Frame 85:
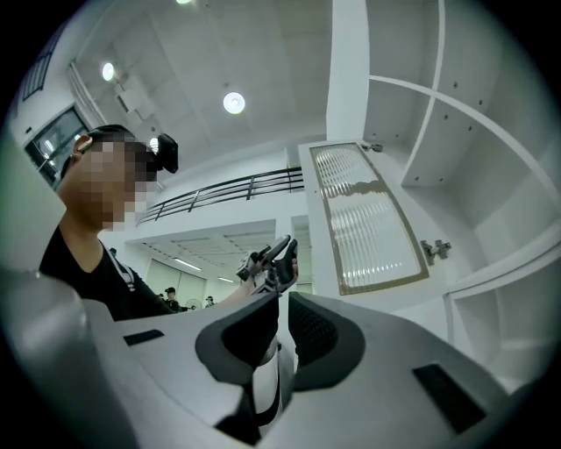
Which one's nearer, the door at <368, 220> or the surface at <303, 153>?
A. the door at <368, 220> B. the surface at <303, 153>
A
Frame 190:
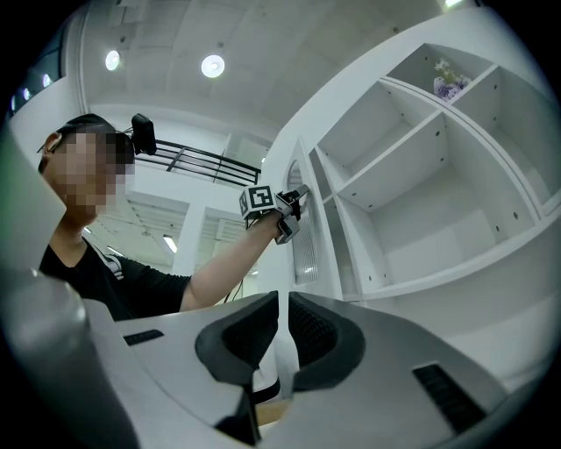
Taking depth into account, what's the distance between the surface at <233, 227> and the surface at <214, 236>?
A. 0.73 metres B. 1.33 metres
A
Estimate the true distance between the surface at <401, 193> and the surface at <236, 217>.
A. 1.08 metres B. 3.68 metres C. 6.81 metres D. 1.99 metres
D
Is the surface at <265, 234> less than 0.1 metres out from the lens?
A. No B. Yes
A
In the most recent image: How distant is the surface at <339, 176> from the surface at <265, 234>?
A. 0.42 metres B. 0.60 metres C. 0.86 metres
A
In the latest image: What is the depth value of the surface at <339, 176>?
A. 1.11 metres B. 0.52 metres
B
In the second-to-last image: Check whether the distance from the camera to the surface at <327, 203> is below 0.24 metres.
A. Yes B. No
B
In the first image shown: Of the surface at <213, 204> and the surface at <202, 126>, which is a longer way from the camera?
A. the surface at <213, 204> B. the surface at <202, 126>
B
